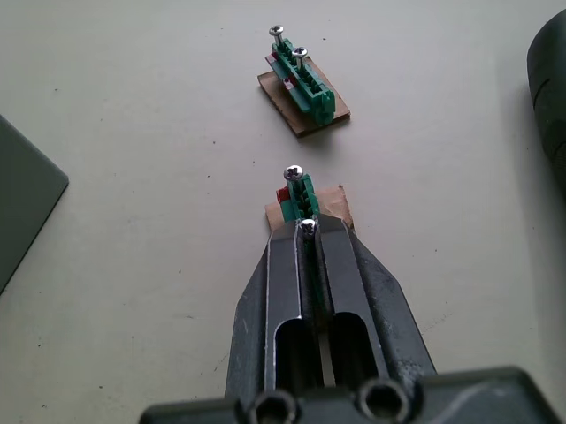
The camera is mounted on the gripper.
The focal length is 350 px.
> point x=479, y=125 or the screw at x=307, y=226 nearer to camera
The screw at x=307, y=226
> How far does point x=208, y=163 lie from the point of view of this shot (cm)?
13.3 cm
> What distance is there between point x=462, y=211 and the screw at x=307, y=226 (cm)?
5.2 cm
> Verify: point x=462, y=211 has smaller depth from the camera than point x=276, y=261. (Y/N)
N
> What depth would a depth sensor at the camera report for point x=34, y=372 (cm)?
10.1 cm
